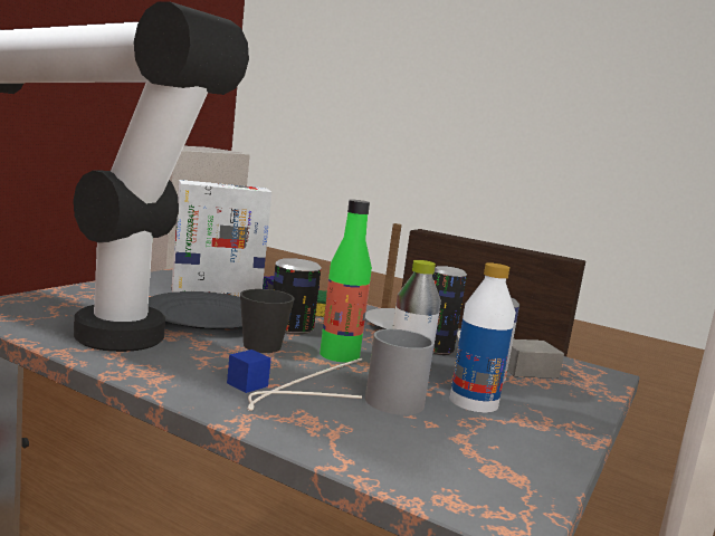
What's the z-distance of the spot at pixel 126,472 from the camera?
1) 111.8 cm
2) 223.7 cm
2) 223.7 cm
Is the bottle at 484,343 located more distant from the camera compared to the can at 449,307?
1) No
2) Yes
1) No
please estimate depth for the plate at 199,309
1) 66.5 cm
2) 109.5 cm
2) 109.5 cm
I'd like the distance from the camera to the spot at pixel 230,70.
1) 46.7 cm
2) 80.0 cm
3) 27.3 cm
4) 137.0 cm
2) 80.0 cm
Figure out the depth difference between the spot at pixel 265,332 and the closer spot at pixel 236,55
1) 6.0 cm
2) 4.0 cm
3) 8.9 cm
4) 13.3 cm
4) 13.3 cm
I'm trying to figure out if the spot at pixel 332,462 or the spot at pixel 146,293 is closer to the camera. Which?
1) the spot at pixel 146,293
2) the spot at pixel 332,462
2) the spot at pixel 332,462
